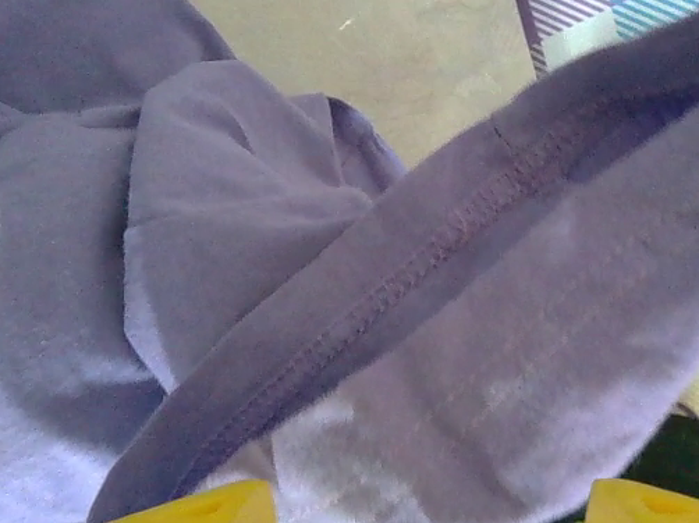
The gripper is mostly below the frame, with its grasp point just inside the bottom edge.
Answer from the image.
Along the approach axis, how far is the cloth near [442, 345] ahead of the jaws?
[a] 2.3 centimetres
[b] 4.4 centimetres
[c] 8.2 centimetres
[a]
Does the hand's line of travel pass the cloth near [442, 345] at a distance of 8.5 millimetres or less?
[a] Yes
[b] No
[b]
